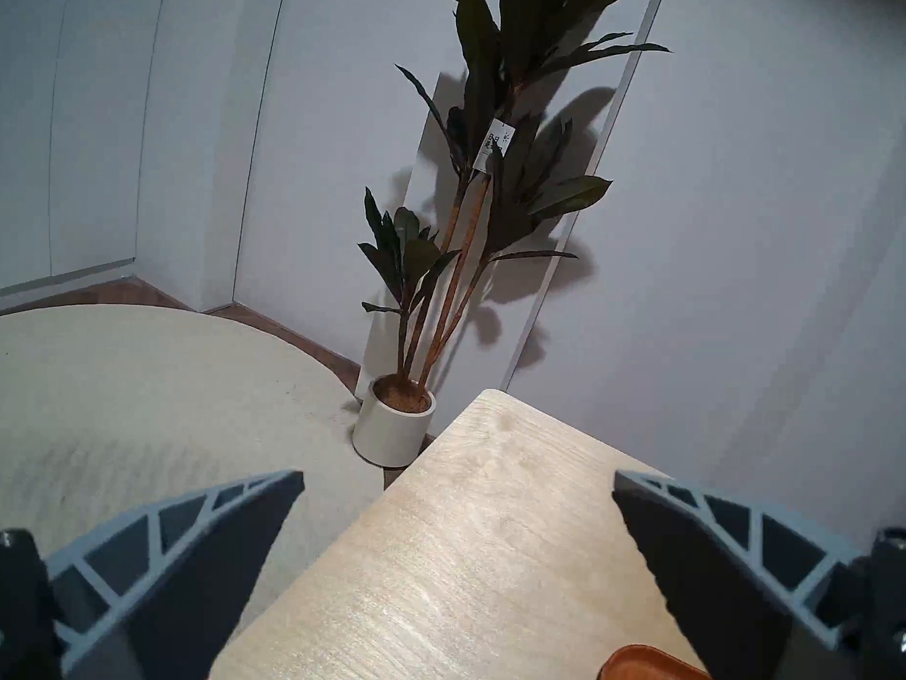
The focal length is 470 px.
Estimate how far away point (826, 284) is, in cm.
125.2
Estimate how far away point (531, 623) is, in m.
0.29
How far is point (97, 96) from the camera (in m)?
1.39
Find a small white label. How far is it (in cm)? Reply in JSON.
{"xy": [499, 136], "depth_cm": 108.8}
